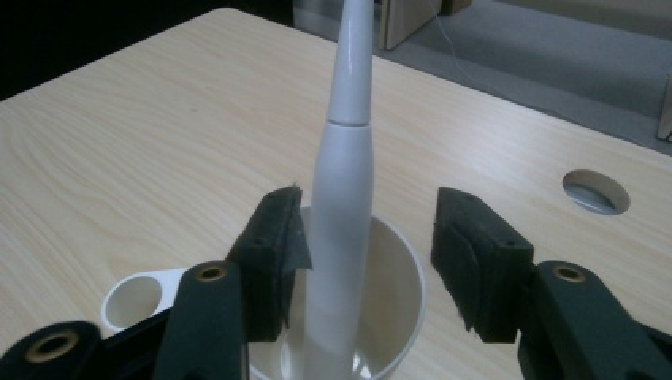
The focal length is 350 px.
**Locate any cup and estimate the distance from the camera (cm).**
[397, 315], 15.8 cm

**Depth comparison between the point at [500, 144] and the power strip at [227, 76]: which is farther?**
not visible

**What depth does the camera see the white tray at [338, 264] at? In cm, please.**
no white tray in this image

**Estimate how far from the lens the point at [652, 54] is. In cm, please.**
194.9 cm

